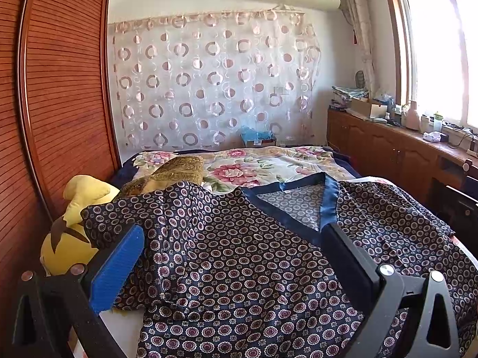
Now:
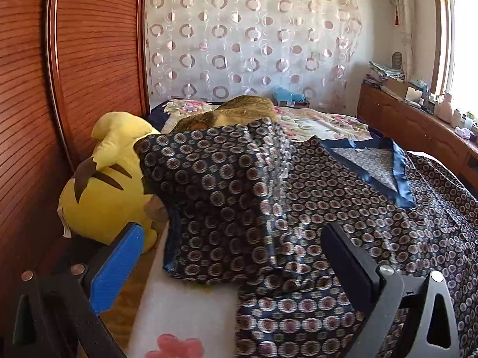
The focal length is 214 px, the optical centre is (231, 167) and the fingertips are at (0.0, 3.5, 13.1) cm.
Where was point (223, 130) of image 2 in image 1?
[143, 197]
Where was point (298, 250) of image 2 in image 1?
[193, 289]
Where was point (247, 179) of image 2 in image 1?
[148, 237]
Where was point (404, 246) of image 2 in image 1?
[301, 286]
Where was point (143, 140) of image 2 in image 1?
[84, 210]
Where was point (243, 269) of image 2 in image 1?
[143, 301]
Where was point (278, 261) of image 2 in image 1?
[171, 297]
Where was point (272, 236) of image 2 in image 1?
[166, 279]
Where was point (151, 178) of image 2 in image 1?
[91, 237]
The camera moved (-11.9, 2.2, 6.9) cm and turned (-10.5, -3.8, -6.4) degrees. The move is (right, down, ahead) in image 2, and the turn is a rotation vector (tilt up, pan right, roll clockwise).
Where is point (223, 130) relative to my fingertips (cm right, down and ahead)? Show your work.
Same point in image 1: (143, 197)
Lens distortion: too large to triangulate
Depth by eye ≈ 27.5 cm
Right of the camera = (x - centre x) × depth / focal length = (223 - 231) × 27.5 / 214 = -1.0 cm
Down from the camera = (y - centre y) × depth / focal length = (130 - 167) × 27.5 / 214 = -4.8 cm
From the fingertips = (right, down, depth) - fingertips = (-1.0, -4.8, 27.5) - (0.0, 3.5, 13.1) = (-1.0, -8.3, 14.4) cm
Between the fingers? no
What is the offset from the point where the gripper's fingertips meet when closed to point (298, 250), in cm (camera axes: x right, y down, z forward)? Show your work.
Same point in image 1: (193, 289)
Lens distortion: too large to triangulate
Depth by eye ≈ 20.0 cm
Right of the camera ≈ 6.9 cm
Down from the camera ≈ 8.5 cm
From the fingertips = (right, down, depth) - fingertips = (6.9, 8.5, 20.0) - (0.0, 3.5, 13.1) = (6.9, 5.0, 6.9) cm
Between the fingers? no
